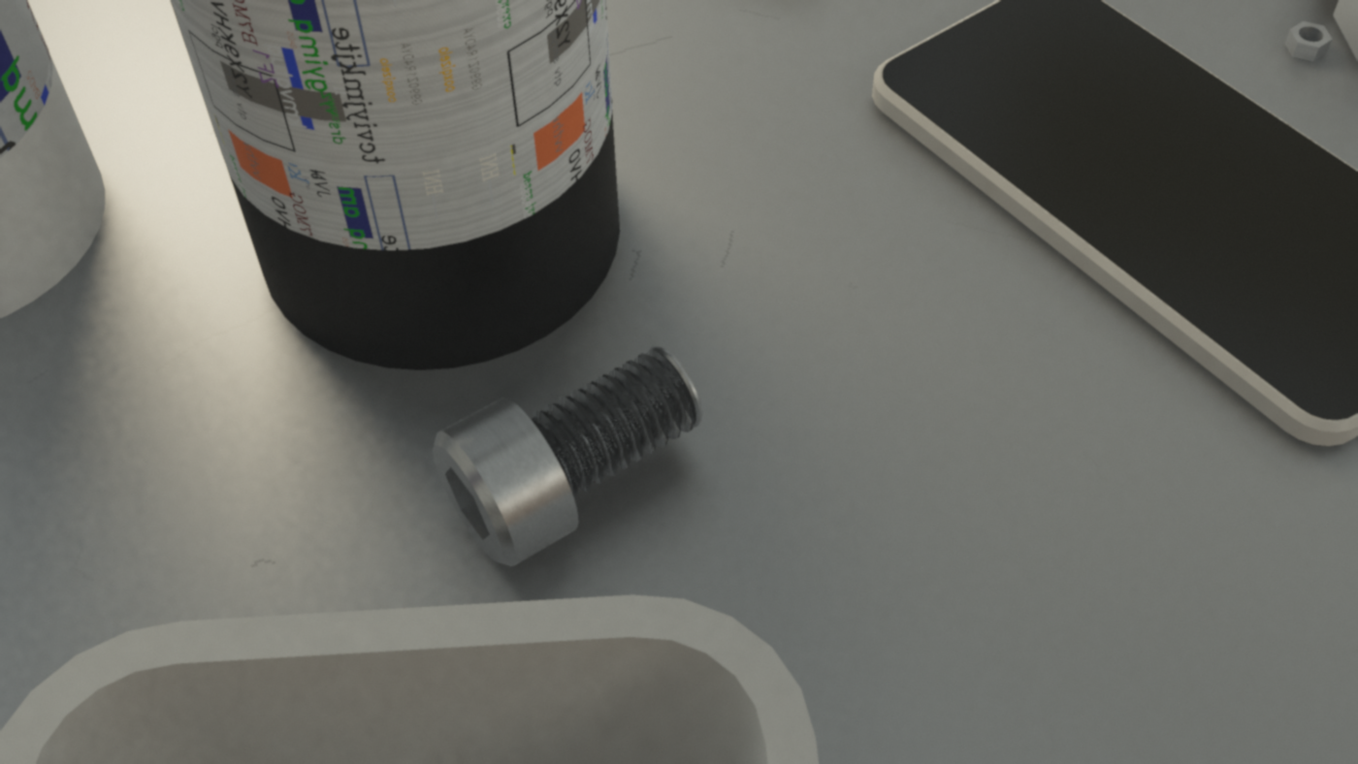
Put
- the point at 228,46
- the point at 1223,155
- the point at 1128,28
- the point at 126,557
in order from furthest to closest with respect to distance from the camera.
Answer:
the point at 1128,28 > the point at 1223,155 > the point at 126,557 > the point at 228,46

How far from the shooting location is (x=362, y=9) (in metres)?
0.270

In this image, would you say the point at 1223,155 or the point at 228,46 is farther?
the point at 1223,155

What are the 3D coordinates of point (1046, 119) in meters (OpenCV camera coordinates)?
(0.093, -0.066, 0.386)

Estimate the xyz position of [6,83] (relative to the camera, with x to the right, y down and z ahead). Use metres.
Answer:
(-0.146, -0.065, 0.331)

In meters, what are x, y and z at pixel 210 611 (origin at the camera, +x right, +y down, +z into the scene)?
(-0.095, 0.047, 0.311)

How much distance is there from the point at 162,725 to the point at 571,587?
0.109 m

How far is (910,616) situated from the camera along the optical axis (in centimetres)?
30.8

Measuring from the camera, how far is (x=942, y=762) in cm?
28.9

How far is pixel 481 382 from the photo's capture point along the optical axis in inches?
13.65

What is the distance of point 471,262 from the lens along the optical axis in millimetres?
325

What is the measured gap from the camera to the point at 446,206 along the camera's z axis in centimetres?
31.0

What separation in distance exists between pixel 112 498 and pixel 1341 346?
0.271 metres

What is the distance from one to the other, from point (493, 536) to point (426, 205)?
6.8 cm

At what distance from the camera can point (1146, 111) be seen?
38.8 centimetres

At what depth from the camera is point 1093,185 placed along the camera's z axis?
14.62 inches

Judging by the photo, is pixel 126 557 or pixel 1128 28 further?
pixel 1128 28

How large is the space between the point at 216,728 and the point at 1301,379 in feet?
0.778

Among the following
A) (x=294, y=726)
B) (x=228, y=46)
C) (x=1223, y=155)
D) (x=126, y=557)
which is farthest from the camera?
(x=1223, y=155)

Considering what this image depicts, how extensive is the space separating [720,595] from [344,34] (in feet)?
0.431

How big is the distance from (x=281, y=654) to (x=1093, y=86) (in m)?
0.271

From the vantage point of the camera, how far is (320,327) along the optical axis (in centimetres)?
34.7

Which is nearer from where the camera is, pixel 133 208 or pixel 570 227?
pixel 570 227
